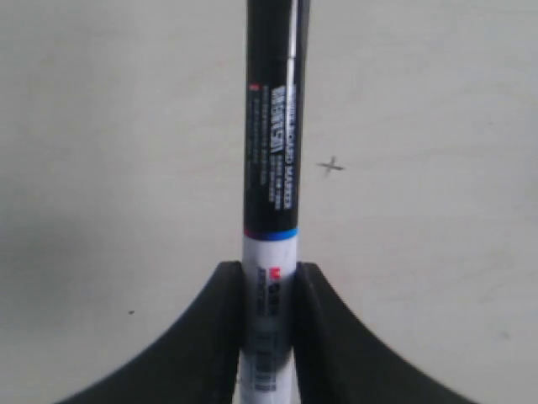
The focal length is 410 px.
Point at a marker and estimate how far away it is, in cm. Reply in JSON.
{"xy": [277, 25], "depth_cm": 9.0}
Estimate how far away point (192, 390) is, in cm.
6.1
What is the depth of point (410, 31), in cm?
14.9
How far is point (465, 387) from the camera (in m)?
0.18
